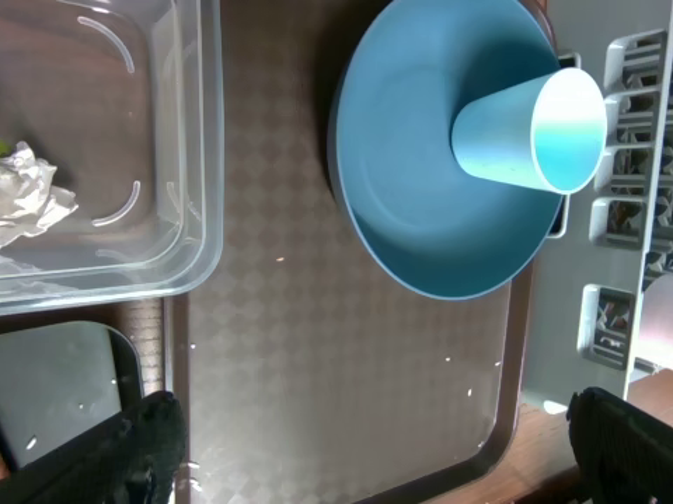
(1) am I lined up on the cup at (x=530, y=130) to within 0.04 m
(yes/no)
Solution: No.
